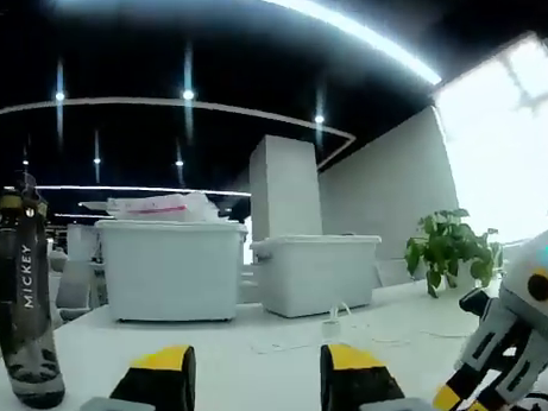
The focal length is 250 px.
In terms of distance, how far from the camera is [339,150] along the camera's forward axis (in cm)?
402.9

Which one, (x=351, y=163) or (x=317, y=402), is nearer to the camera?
(x=317, y=402)

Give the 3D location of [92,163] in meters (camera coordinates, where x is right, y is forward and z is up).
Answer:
(-3.365, 3.728, 0.865)

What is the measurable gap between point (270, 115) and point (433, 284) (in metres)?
2.771

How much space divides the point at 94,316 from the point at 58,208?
5.850 m

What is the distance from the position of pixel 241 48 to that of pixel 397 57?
1501 mm

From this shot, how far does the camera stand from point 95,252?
16.363 ft

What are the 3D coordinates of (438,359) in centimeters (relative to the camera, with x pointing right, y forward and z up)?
(24.8, 25.6, -21.8)

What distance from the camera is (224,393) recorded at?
0.771 ft

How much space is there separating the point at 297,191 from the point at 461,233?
8.262 ft

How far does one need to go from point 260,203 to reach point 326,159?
1710 mm

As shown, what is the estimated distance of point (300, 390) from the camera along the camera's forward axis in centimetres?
24.5

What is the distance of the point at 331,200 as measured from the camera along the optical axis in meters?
4.414

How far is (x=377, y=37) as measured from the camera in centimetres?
159.5

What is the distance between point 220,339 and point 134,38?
8.787 ft

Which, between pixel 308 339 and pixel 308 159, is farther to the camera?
pixel 308 159

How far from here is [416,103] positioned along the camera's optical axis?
105.30 inches

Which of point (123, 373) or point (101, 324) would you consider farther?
point (101, 324)

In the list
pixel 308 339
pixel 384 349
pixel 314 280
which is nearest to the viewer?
pixel 384 349

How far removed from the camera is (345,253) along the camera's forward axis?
2.507 ft

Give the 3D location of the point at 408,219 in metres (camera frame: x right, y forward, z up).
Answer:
(1.659, 2.767, -0.140)

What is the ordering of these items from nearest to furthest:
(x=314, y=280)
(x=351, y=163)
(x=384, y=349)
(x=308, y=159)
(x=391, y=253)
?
1. (x=384, y=349)
2. (x=314, y=280)
3. (x=391, y=253)
4. (x=308, y=159)
5. (x=351, y=163)

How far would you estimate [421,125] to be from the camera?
8.578 feet
